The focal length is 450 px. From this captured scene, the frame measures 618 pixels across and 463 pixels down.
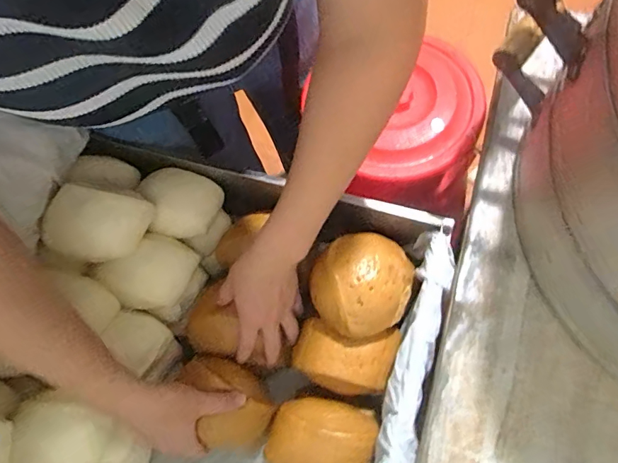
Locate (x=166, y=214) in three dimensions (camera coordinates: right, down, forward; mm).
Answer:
(-167, -20, 550)

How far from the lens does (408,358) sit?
1.516ft

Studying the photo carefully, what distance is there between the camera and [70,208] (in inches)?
19.28

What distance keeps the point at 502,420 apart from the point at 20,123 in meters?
0.57

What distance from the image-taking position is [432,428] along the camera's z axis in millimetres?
436

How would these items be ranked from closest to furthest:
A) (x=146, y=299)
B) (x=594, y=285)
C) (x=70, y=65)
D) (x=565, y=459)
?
1. (x=70, y=65)
2. (x=594, y=285)
3. (x=565, y=459)
4. (x=146, y=299)

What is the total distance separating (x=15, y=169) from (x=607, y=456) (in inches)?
25.60

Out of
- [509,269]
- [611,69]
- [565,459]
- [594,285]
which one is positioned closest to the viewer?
[611,69]

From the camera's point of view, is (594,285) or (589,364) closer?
(594,285)

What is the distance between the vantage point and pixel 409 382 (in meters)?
0.45

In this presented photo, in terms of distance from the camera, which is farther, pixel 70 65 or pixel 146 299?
pixel 146 299

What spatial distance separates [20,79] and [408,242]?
0.43 meters

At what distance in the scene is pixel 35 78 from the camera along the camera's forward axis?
26.0 cm

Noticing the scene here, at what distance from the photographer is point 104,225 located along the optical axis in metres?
0.49

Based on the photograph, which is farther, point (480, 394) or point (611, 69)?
point (480, 394)

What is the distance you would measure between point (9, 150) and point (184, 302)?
24.3 cm

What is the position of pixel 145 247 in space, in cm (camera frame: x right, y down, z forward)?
(-19.0, 1.8, 54.6)

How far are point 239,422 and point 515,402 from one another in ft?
0.97

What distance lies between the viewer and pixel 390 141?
1.911ft

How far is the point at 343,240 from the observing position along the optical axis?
1.677 feet

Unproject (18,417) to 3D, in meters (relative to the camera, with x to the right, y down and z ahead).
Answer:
(-0.297, 0.192, 0.492)

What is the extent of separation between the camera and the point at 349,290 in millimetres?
475

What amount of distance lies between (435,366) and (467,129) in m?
0.31
